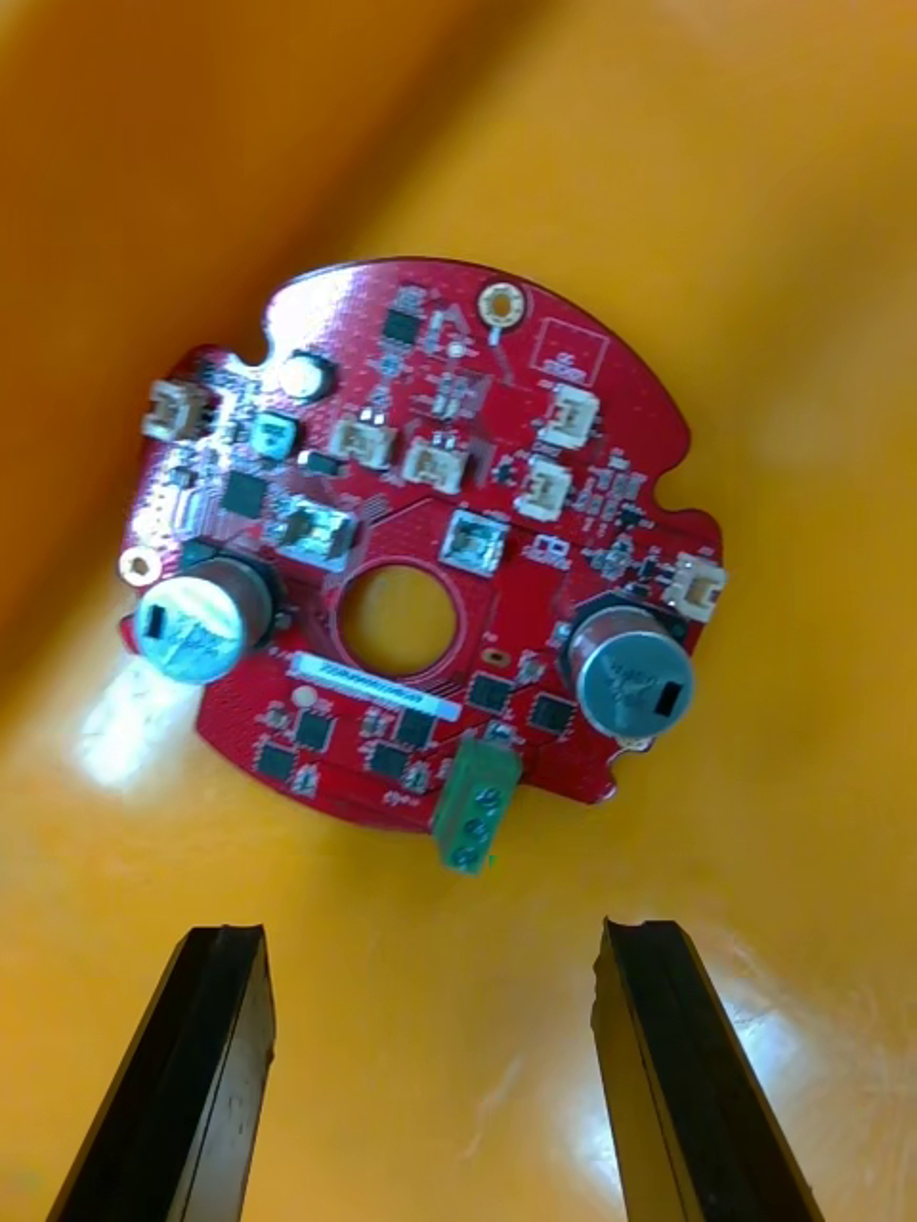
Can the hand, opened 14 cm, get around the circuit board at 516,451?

Yes.

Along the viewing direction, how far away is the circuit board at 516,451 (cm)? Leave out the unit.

11.2

